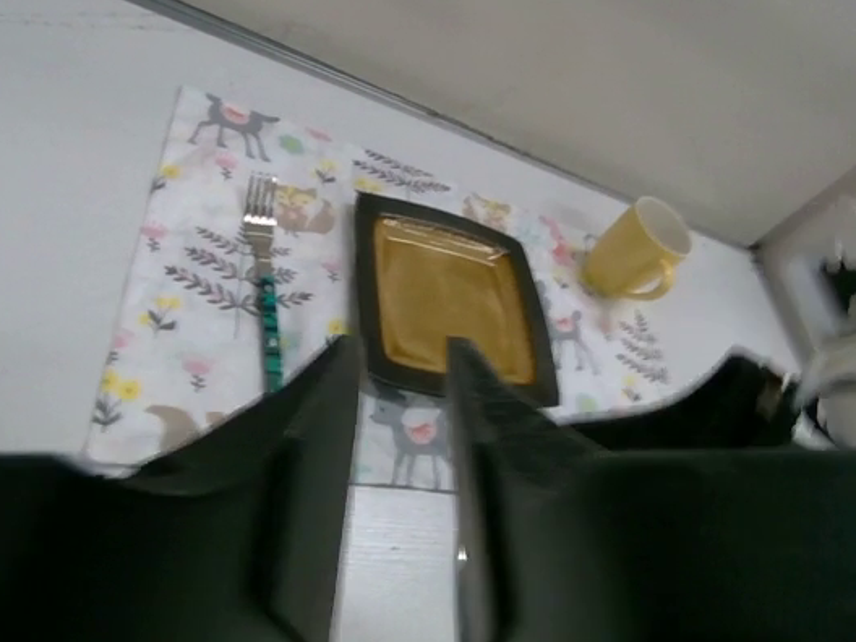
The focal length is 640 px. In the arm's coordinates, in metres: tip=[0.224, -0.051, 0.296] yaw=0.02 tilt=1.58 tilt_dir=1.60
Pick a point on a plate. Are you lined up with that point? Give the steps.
Plate: pixel (445, 305)
Spot straight below the gripper: (163, 604)
Offset right in the picture ≈ 0.182 m
Offset up in the picture ≈ 0.267 m
Picture right, in the arm's axes = (cos(yaw), sin(yaw)) = (cos(0.02), sin(0.02)) = (1.000, 0.020)
Picture up, in the arm's axes = (-sin(yaw), cos(yaw)) = (-0.020, 1.000)
Move = offset right × picture right + offset up × picture up = 0.182 × (1.000, 0.020) + 0.267 × (-0.020, 1.000) = (0.177, 0.271) m
New position = tip + move = (0.224, -0.051) + (0.177, 0.271) = (0.401, 0.220) m
Distance to move = √(0.177² + 0.271²) = 0.324 m
Lined up (within 0.02 m)? 0.324 ≥ 0.02, so no
